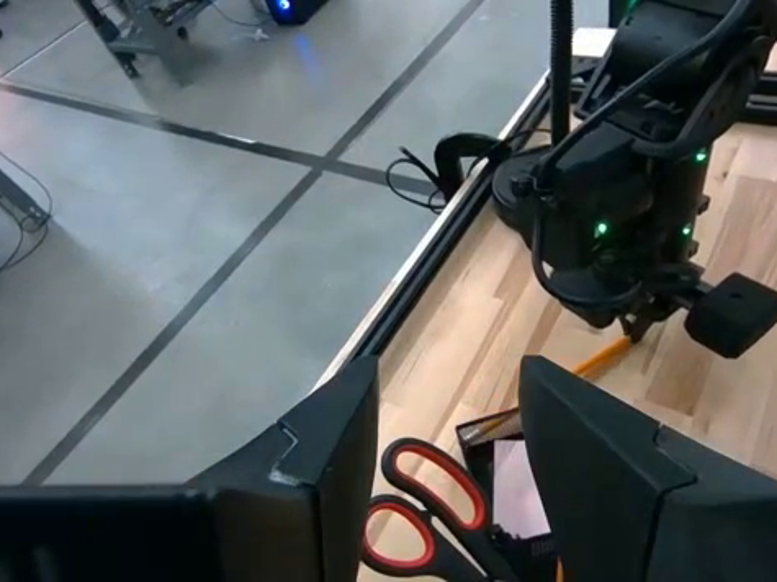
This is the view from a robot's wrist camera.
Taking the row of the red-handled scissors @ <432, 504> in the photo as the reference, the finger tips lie above it.
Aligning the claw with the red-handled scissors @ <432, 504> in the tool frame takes 2 mm right and 162 mm down.
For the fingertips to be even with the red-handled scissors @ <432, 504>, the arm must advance 146 mm.
